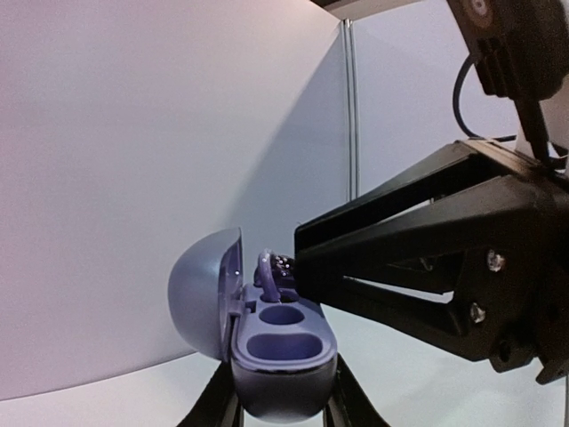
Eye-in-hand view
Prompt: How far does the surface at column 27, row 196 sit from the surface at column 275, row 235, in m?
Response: 0.558 metres or so.

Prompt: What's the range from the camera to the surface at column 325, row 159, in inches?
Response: The depth is 34.5 inches.

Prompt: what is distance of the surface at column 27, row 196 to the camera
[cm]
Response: I'd estimate 37.1 centimetres.

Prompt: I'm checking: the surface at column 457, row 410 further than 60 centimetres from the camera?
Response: No

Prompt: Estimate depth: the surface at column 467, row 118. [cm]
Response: Roughly 68.3 centimetres.

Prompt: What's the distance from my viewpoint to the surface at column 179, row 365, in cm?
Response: 54.4 centimetres from the camera.

